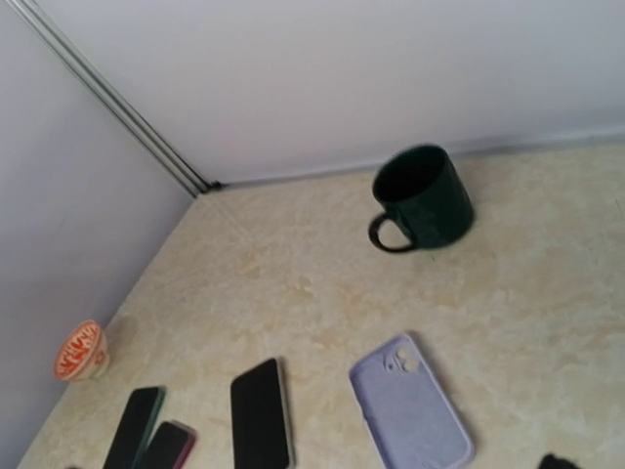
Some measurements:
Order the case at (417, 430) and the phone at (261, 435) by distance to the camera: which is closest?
The case, it seems.

